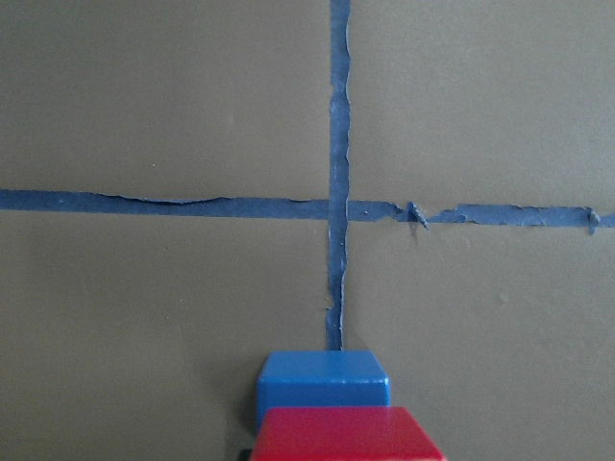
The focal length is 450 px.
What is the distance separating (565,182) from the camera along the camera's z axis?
22.0cm

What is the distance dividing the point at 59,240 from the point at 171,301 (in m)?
0.062

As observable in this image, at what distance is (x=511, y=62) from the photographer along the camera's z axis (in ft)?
0.734

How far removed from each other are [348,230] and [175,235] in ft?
0.275

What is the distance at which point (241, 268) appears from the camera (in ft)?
0.707

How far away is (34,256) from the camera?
215 millimetres

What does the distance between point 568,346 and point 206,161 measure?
197mm

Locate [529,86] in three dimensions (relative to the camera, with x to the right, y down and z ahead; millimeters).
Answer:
(111, -73, 223)

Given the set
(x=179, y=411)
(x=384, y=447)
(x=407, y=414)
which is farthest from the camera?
(x=179, y=411)

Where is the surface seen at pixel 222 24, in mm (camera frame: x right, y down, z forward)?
(-43, -104, 223)

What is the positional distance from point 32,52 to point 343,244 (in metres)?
0.181

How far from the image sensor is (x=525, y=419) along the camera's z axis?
0.700 feet

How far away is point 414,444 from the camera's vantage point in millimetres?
128

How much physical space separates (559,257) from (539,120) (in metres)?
0.069

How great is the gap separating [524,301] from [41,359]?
233 mm

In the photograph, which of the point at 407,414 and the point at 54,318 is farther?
the point at 54,318

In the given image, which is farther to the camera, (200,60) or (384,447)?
(200,60)

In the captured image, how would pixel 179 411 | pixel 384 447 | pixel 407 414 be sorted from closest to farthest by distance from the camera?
1. pixel 384 447
2. pixel 407 414
3. pixel 179 411

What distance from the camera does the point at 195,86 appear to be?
0.221 meters

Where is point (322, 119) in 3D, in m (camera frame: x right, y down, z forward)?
(0.007, -0.056, 0.220)

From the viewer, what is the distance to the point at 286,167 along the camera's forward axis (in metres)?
0.219

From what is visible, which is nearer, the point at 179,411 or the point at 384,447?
the point at 384,447

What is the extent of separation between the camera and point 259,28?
8.78 inches
